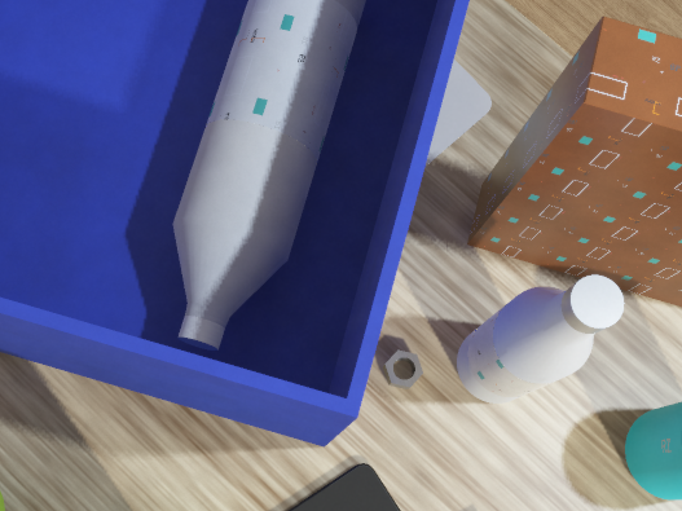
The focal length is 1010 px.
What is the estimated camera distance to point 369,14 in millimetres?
844

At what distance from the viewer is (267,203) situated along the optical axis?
707 millimetres

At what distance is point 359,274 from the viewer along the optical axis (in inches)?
30.95

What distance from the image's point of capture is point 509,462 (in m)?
0.76

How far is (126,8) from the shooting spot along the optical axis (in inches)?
32.46

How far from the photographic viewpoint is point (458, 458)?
0.76 m

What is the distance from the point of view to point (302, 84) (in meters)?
0.73

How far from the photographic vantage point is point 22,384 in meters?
0.74
